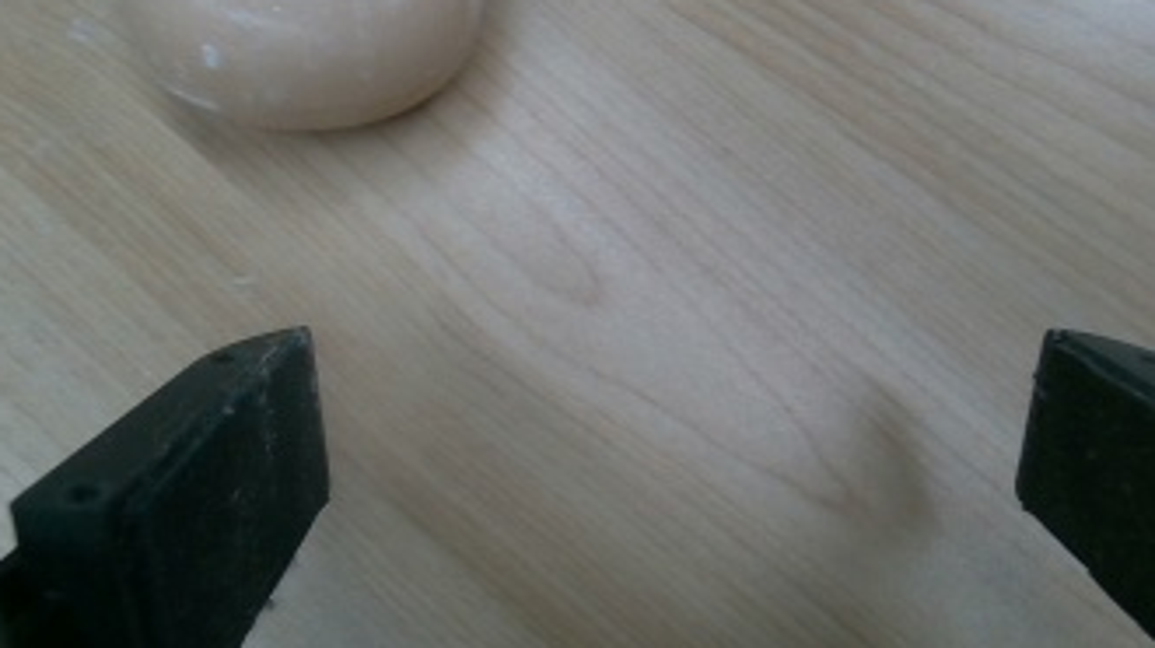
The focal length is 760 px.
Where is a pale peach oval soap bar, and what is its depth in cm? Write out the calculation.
Position in the image: (299, 1)
Edges: (124, 14), (481, 14)
Apparent span = 481 − 124 = 357 px
Physical span ≈ 4.9 cm
Depth = focal length × physical span / apparent span = 760 × 4.9 / 357 = 10.4 cm
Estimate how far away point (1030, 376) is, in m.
0.12
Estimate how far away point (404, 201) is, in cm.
12.0
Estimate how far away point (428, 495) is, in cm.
11.0
